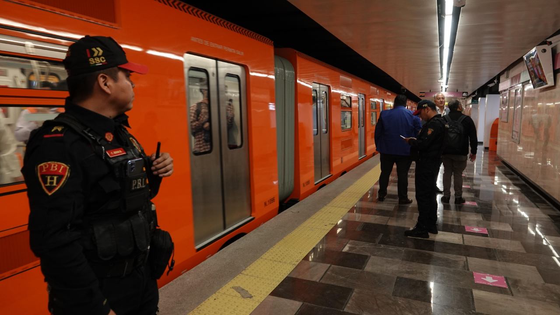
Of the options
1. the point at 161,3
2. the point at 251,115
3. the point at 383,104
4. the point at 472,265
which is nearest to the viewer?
the point at 161,3

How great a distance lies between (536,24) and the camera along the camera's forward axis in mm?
5773

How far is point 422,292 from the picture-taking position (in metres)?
2.93

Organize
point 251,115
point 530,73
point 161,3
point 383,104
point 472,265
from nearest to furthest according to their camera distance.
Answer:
point 161,3 < point 472,265 < point 251,115 < point 530,73 < point 383,104

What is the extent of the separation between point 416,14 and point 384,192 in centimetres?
294

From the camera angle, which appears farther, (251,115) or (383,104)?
(383,104)

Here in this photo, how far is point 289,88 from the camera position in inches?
224

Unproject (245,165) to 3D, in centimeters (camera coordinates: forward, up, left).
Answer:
(432, -10, 43)

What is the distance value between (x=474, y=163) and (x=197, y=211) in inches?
411

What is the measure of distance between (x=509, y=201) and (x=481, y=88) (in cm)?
1924

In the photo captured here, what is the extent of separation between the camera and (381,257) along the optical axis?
12.1ft

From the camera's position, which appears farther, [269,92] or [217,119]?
[269,92]

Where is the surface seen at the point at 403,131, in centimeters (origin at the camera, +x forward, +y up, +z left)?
(586, 44, -211)

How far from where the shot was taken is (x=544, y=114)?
7016mm

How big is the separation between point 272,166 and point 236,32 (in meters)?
1.87

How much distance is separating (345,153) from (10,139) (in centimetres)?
761

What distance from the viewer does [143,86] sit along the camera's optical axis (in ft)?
8.79

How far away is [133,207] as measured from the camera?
1.38 meters

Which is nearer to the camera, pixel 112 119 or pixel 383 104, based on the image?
pixel 112 119

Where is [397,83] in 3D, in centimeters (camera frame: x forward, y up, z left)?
(2095, 453, -720)

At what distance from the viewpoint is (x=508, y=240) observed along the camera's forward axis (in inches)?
165

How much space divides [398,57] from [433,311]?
785 centimetres

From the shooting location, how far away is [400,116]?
19.3 ft
